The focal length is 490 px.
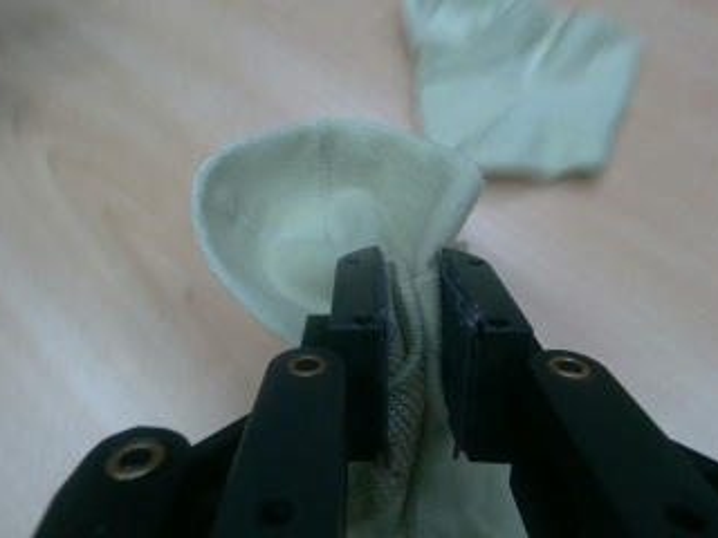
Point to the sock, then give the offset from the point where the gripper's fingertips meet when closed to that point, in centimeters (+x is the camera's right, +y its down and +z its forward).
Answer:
(526,90), offset (5.9, -8.0, 8.7)

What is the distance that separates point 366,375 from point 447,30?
0.661 ft

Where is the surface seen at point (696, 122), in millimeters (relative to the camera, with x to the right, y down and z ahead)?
(143, -62, 205)

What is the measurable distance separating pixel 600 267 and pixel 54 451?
192mm

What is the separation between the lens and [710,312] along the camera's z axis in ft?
0.554

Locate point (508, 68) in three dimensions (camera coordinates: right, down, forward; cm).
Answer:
(6.2, -8.4, 20.2)

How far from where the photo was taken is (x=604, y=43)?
0.697 feet

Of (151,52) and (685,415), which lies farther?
(151,52)

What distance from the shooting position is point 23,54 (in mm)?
222

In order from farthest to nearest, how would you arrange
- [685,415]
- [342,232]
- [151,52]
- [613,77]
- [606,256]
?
1. [151,52]
2. [613,77]
3. [606,256]
4. [685,415]
5. [342,232]

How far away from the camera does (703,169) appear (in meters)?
0.194

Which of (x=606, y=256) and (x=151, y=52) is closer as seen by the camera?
(x=606, y=256)

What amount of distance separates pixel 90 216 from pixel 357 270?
0.140 m

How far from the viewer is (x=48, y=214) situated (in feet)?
0.612

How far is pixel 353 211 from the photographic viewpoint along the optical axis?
0.377ft

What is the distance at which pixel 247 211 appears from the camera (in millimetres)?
114

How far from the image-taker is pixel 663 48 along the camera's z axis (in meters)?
0.223

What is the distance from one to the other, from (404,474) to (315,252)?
0.051m
